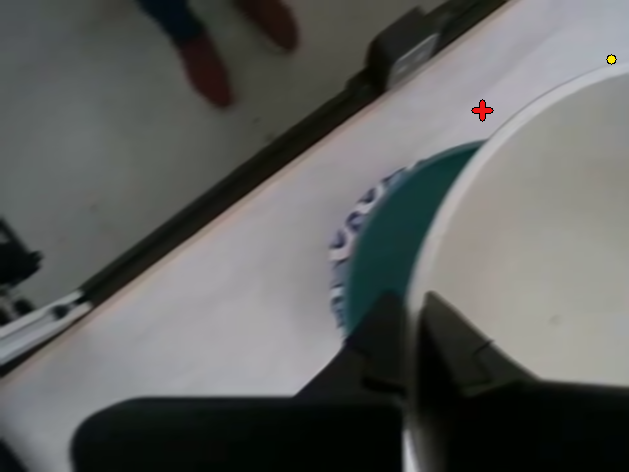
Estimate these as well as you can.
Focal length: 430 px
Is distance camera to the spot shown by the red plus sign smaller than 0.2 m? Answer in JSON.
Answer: {"estimate": false}
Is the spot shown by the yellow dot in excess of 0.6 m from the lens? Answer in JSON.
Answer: {"estimate": false}
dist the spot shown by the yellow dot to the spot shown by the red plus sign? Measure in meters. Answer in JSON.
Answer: {"estimate_m": 0.137}
